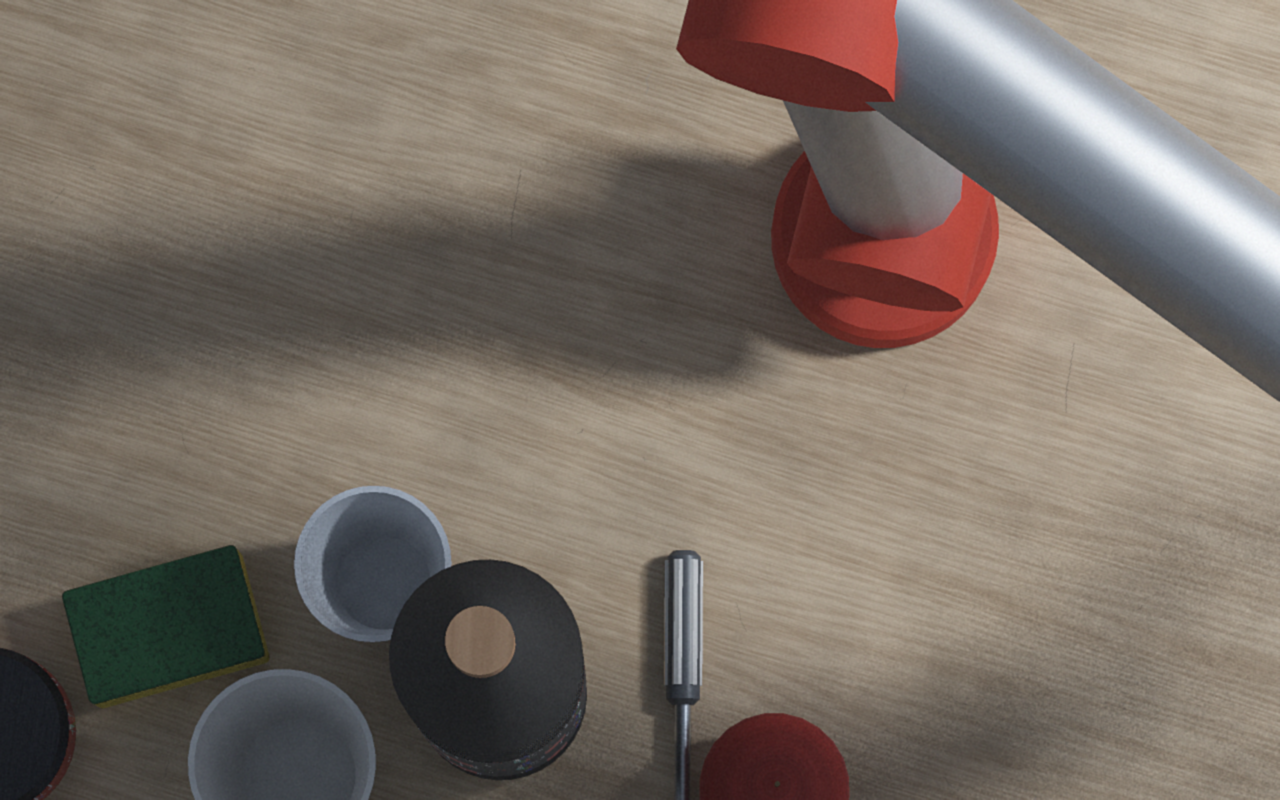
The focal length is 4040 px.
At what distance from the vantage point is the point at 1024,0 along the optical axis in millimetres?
2118

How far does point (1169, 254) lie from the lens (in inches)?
62.77

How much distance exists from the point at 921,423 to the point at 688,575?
146 mm

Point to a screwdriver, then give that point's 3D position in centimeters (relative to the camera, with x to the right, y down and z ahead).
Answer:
(683, 654), at (2.2, 12.9, 204.9)

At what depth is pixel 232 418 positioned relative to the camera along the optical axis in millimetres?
2084

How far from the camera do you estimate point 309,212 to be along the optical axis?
82.67 inches

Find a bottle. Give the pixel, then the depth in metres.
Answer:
[490, 668], 1.754 metres

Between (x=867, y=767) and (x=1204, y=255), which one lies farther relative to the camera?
(x=867, y=767)

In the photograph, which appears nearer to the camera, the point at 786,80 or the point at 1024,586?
the point at 786,80

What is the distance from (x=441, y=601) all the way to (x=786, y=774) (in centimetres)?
25.9

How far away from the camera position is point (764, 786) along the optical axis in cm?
198.8

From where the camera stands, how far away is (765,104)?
2.109 meters

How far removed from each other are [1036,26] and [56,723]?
69.5 centimetres

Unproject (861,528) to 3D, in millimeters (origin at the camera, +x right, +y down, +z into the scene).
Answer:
(114, 66, 2077)

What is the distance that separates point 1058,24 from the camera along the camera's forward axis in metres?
2.116

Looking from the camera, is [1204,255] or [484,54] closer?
[1204,255]

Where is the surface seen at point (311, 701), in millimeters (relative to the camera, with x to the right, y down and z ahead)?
(-163, 150, 2008)

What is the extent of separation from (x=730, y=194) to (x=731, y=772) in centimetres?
31.0

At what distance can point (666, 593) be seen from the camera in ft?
6.756
